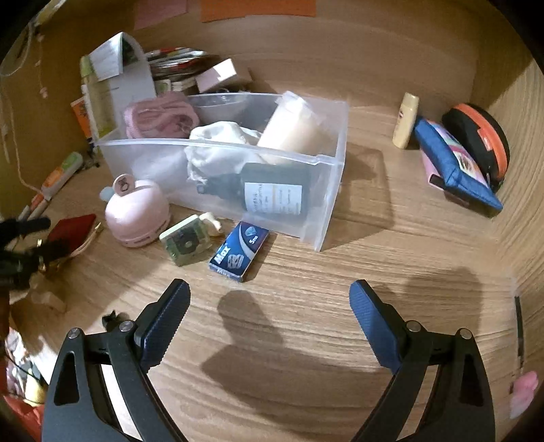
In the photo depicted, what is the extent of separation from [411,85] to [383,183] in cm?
22.6

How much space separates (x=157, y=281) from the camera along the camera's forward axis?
139 millimetres

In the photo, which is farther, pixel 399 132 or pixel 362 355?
pixel 399 132

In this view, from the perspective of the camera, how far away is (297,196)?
134mm

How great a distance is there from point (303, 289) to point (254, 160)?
90mm

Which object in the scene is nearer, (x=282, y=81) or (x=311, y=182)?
(x=311, y=182)

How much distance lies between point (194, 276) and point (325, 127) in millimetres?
159

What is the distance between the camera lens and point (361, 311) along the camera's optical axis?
92 mm

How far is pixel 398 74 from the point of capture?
0.780 ft

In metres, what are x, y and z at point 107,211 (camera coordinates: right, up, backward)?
(-0.140, 0.013, -0.144)

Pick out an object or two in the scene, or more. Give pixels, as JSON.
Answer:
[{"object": "clear plastic bin", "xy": [326, 204]}]

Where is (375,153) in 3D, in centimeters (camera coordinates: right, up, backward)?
(16.5, 11.2, -27.9)

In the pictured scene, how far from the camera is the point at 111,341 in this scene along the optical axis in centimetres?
5.2

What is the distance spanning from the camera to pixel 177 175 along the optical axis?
160 millimetres

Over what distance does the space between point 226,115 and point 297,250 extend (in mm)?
233

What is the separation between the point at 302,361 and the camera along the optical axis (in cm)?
10.3

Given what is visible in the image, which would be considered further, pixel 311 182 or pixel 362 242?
pixel 362 242

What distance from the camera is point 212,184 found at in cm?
15.5
